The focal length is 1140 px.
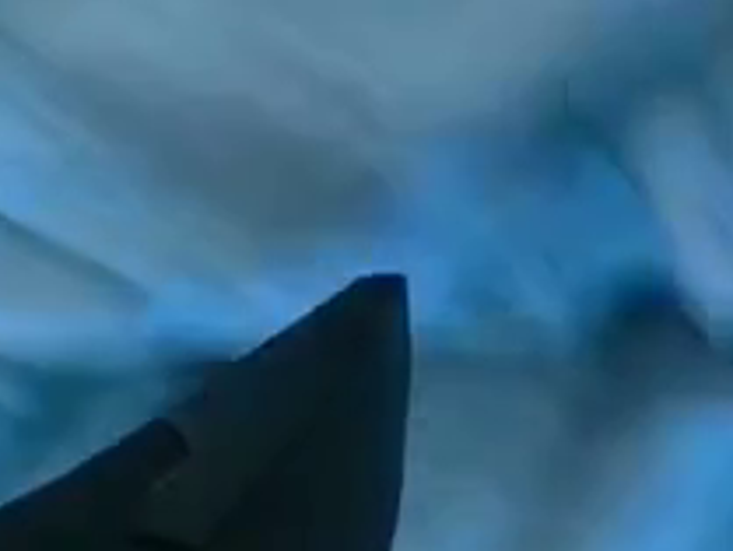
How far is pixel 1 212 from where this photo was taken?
0.591 feet

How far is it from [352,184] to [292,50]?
25 mm

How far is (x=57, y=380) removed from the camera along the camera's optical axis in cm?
17.6

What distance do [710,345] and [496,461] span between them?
0.127 ft

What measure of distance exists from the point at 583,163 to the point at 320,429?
0.116m

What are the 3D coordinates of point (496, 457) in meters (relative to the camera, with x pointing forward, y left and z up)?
(0.174, -0.020, -0.027)

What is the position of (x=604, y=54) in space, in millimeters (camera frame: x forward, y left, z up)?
(188, -41, 37)

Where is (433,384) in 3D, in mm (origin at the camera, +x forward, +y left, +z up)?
(178, -11, -16)

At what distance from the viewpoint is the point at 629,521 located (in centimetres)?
17.0

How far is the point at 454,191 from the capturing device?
0.183 m

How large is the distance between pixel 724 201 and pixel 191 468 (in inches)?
5.17

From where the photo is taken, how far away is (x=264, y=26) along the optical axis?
0.190 m

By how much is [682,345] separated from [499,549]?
0.139ft

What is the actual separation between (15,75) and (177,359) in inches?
2.05

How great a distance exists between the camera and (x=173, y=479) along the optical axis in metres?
0.070

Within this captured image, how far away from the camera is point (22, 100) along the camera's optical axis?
0.605ft

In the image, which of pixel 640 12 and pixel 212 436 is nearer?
pixel 212 436

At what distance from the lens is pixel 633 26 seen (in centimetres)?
18.9

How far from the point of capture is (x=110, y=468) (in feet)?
0.235
